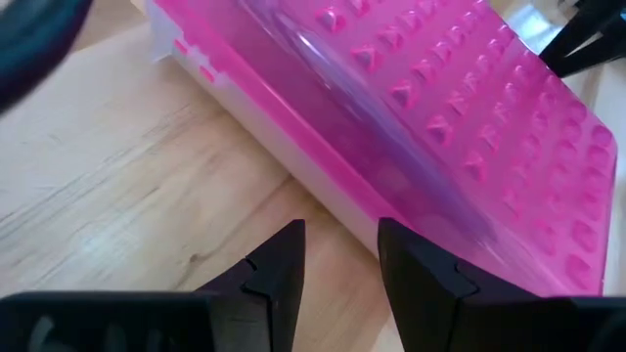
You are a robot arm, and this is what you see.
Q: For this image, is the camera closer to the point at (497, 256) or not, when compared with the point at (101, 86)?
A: yes
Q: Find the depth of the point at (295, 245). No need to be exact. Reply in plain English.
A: Roughly 84 mm from the viewpoint.
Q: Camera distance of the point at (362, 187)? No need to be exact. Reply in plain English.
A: Estimated at 114 mm.
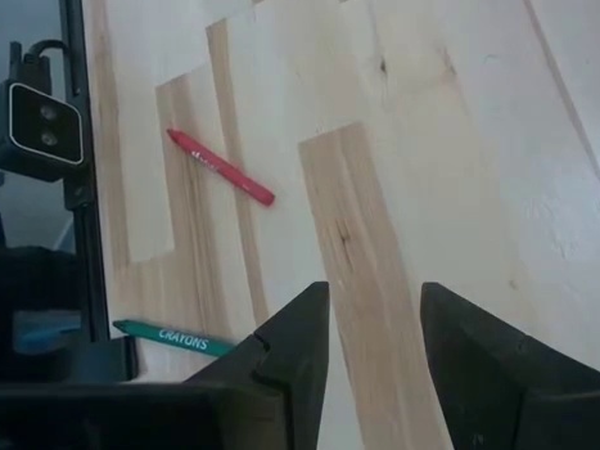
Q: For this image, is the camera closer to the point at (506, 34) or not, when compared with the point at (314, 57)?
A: yes
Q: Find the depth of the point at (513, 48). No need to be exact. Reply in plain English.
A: Roughly 194 mm from the viewpoint.
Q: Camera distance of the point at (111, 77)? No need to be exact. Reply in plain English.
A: Estimated at 299 mm.
